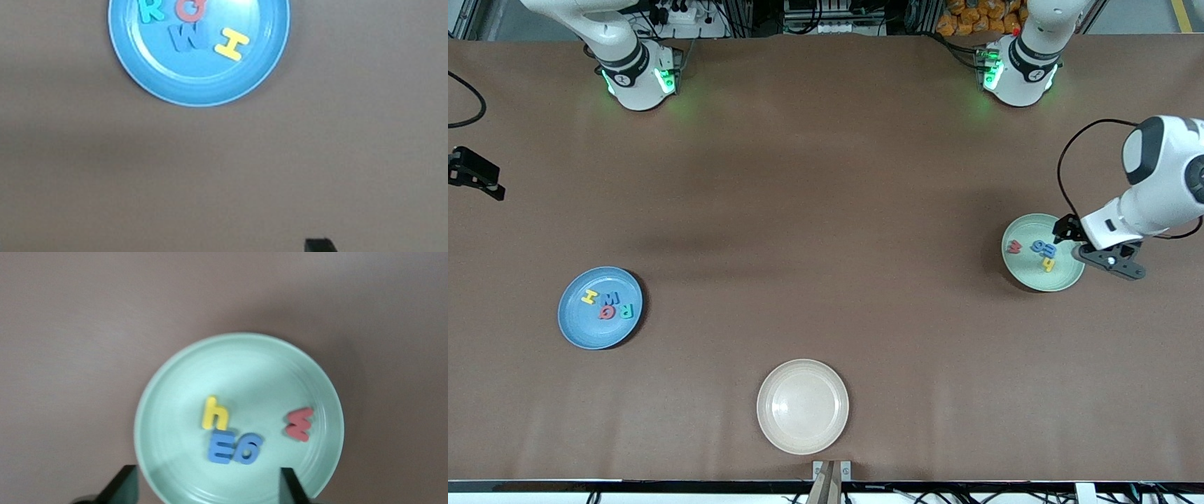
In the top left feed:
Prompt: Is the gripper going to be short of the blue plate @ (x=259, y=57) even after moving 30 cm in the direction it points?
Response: Yes.

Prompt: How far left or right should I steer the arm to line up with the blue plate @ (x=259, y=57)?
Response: Right by 9.4 cm.

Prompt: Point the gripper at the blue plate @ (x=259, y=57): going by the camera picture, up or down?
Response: Up.

